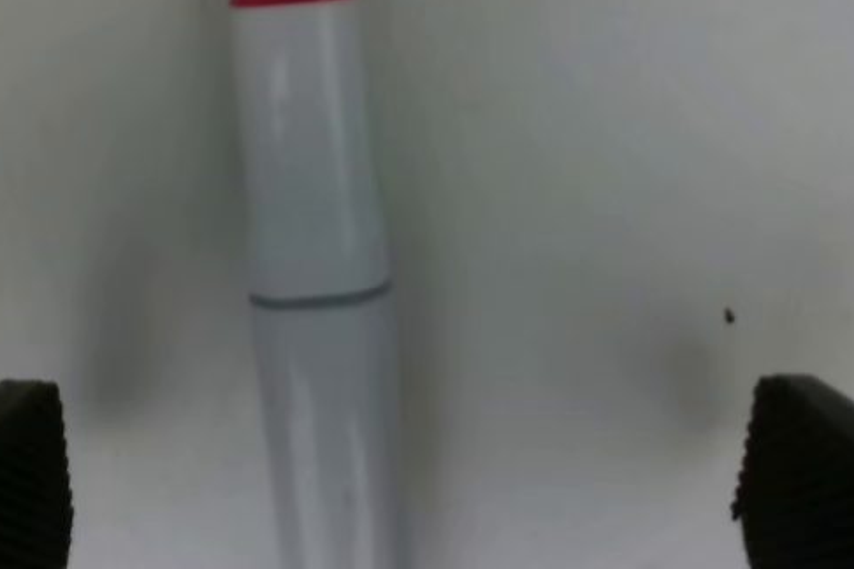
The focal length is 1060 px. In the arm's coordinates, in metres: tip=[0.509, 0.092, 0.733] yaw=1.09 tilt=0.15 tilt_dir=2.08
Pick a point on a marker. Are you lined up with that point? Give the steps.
Marker: pixel (317, 306)
Where the gripper would land: (403, 389)
Offset right in the picture ≈ -0.011 m
Offset up in the picture ≈ 0.012 m
Picture right, in the arm's axes = (cos(yaw), sin(yaw)) = (cos(1.09), sin(1.09)) = (0.462, 0.887)
Picture up, in the arm's axes = (-sin(yaw), cos(yaw)) = (-0.887, 0.462)
Move = offset right * picture right + offset up * picture up = -0.011 * (0.462, 0.887) + 0.012 * (-0.887, 0.462) = (-0.016, -0.004) m
Target = tip + move = (0.509, 0.092) + (-0.016, -0.004) = (0.493, 0.088) m
Length of the move = sqrt((-0.016)^2 + (-0.004)^2) = 0.016 m
Lined up (within 0.02 m)? 0.016 < 0.02, so yes
